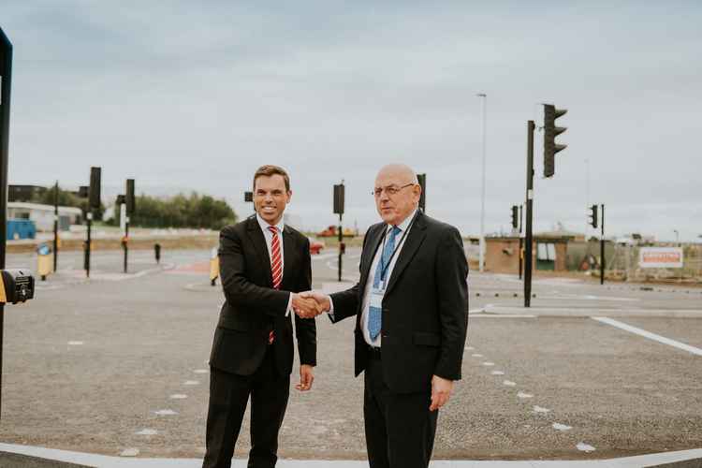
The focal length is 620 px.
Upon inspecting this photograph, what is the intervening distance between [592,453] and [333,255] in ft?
165

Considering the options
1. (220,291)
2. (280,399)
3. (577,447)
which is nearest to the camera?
(280,399)

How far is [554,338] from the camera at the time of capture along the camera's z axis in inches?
418

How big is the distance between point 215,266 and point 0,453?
1677 cm

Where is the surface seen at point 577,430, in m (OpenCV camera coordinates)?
(1.91, 1.65, 5.27)

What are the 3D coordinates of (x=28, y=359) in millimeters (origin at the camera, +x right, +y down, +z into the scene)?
(-4153, 1622, 8039)

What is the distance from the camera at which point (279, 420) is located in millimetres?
3850

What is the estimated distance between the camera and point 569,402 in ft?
20.4

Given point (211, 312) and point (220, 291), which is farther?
point (220, 291)

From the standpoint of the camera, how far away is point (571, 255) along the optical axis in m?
40.5

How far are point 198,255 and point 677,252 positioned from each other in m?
32.9

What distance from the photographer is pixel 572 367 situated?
8.10m

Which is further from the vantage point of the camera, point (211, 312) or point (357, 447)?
point (211, 312)

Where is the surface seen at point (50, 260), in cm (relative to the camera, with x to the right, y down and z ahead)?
(-1121, 99, 2325)

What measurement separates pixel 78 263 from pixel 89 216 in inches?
405

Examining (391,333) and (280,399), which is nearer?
(391,333)

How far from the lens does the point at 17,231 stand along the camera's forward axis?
58.8 m

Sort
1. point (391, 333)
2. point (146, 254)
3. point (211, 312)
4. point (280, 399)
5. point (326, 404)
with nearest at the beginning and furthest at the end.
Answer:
point (391, 333)
point (280, 399)
point (326, 404)
point (211, 312)
point (146, 254)

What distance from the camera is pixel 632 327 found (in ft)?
39.7

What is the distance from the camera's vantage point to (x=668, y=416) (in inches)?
227

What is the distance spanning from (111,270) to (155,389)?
22.9 meters

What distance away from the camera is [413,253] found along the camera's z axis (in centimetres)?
315

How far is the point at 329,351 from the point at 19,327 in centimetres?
573
